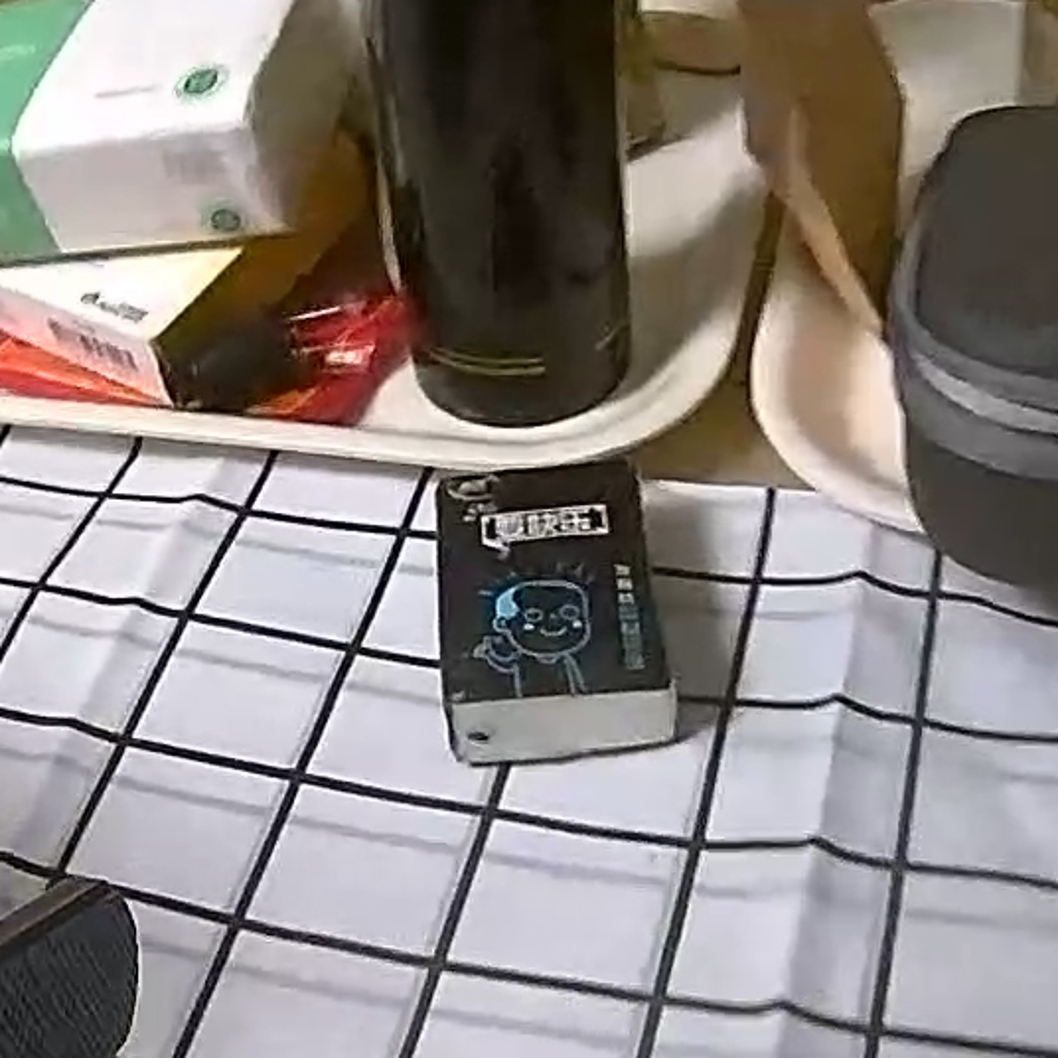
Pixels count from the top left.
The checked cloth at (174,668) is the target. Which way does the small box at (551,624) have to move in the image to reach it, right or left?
left

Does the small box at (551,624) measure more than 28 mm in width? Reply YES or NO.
YES

